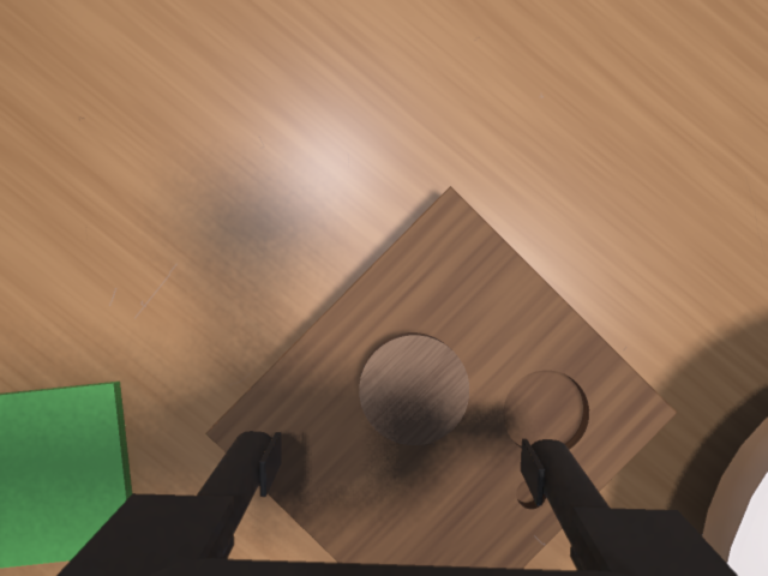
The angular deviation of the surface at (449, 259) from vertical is 90 deg.
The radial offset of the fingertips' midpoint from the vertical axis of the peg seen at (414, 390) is 1.3 centimeters.
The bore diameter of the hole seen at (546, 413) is 3.0 centimeters.
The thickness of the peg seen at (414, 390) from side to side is 3.6 centimeters.
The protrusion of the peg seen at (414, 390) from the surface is 0.9 centimeters.
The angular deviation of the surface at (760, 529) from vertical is 81 deg.
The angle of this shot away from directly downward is 1 deg.
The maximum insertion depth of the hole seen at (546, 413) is 0.6 centimeters.
